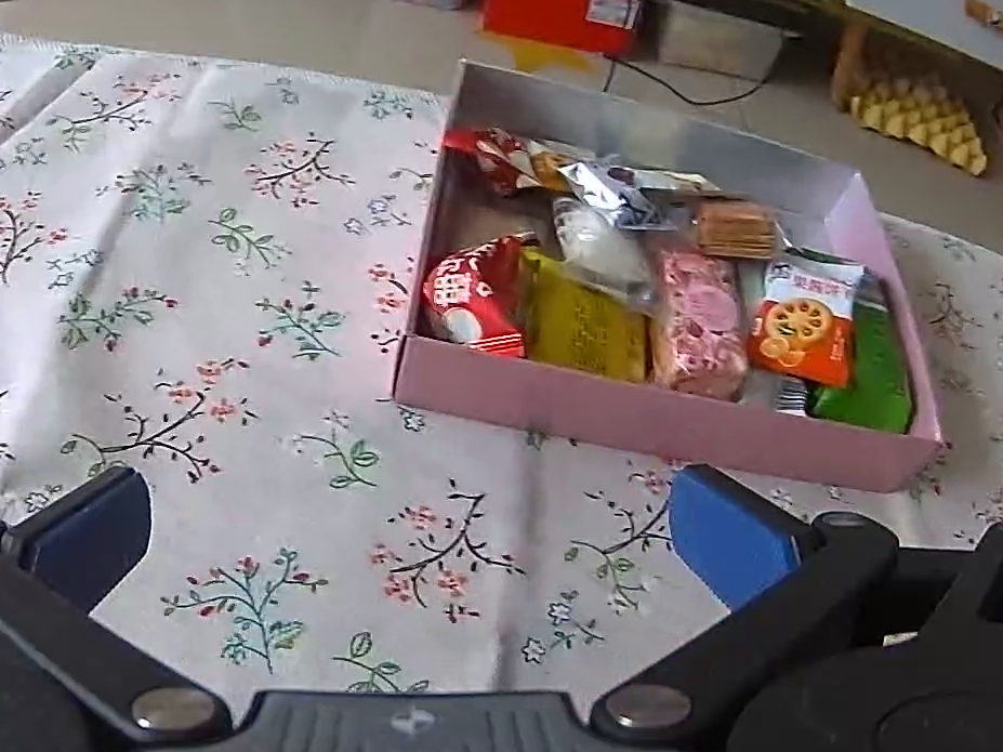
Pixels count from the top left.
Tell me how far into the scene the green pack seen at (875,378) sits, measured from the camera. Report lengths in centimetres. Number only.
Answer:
31.5
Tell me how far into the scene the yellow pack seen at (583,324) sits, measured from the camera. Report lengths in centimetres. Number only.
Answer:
32.5
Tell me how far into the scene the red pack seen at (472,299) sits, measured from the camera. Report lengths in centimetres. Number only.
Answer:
29.8
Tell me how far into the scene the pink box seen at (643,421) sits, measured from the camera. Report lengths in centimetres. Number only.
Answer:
30.6
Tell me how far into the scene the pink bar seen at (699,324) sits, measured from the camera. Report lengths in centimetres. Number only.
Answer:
32.2
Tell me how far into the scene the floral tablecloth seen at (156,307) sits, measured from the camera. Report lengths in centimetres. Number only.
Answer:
33.6
